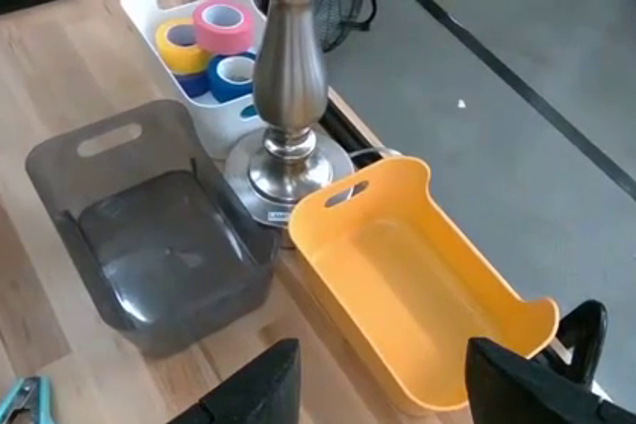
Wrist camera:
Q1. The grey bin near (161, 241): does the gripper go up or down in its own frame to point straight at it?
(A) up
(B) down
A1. (B) down

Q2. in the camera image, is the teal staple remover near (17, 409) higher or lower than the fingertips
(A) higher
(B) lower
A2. (B) lower

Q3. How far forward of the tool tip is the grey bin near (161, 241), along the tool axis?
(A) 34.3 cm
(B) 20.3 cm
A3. (A) 34.3 cm

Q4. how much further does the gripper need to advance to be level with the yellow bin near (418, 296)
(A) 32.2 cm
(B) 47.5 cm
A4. (A) 32.2 cm

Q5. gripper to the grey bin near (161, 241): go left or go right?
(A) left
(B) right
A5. (A) left

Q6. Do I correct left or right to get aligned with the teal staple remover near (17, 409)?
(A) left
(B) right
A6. (A) left

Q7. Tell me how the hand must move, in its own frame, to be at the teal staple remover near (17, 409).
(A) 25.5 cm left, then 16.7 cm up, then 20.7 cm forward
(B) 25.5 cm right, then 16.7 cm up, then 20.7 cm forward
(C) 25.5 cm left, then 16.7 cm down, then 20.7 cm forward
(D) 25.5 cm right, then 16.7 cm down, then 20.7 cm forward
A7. (C) 25.5 cm left, then 16.7 cm down, then 20.7 cm forward

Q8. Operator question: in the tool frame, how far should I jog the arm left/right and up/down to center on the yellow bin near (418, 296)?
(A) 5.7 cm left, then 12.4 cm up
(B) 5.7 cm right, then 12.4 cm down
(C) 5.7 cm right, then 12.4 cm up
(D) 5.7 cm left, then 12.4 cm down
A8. (B) 5.7 cm right, then 12.4 cm down

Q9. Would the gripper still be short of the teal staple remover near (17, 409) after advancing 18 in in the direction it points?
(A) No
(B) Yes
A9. (A) No

